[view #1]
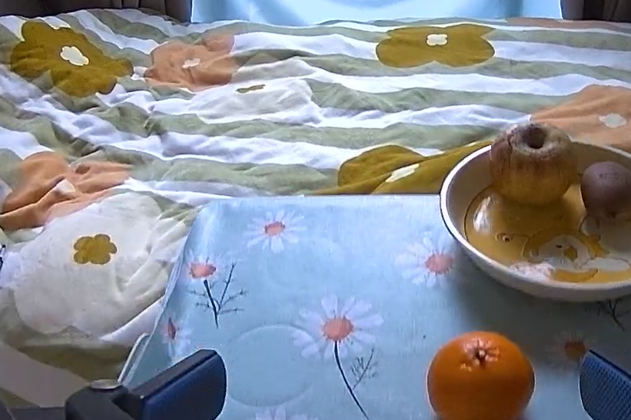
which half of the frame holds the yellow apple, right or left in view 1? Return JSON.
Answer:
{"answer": "right"}
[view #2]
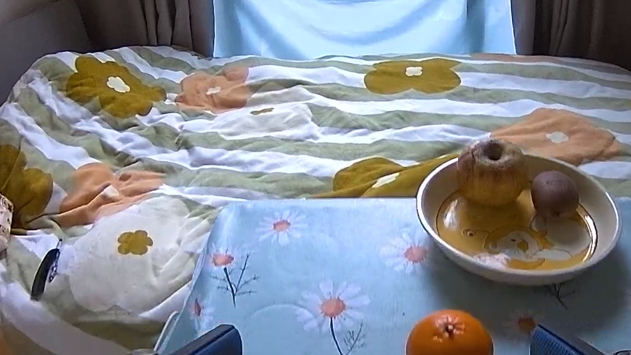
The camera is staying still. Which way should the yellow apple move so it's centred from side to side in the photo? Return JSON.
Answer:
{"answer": "left"}
